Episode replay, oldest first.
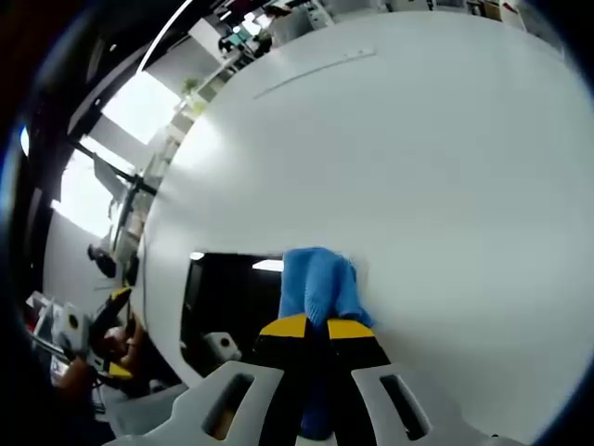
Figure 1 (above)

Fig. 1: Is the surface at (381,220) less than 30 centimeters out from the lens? Yes
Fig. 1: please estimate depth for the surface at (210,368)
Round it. Around 16 centimeters
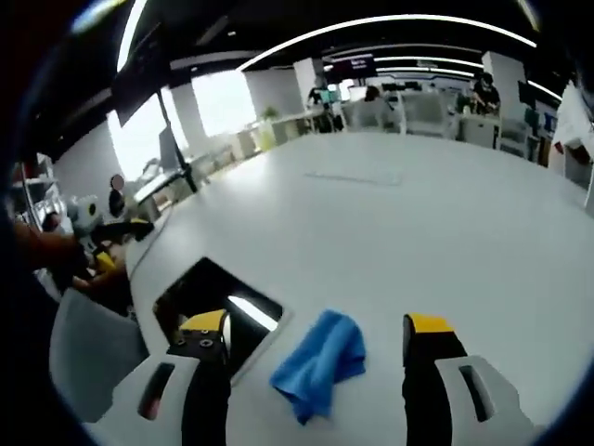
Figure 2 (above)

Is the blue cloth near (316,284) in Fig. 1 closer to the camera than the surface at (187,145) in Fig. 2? Yes
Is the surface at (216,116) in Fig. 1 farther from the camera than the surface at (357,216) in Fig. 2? Yes
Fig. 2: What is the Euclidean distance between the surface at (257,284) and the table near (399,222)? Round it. Around 26 centimeters
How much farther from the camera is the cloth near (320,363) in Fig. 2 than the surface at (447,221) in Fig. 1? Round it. 4 centimeters
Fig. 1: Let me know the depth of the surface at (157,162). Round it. Around 334 centimeters
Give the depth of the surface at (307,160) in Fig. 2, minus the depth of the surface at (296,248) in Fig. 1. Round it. 54 centimeters
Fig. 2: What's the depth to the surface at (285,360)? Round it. Around 17 centimeters
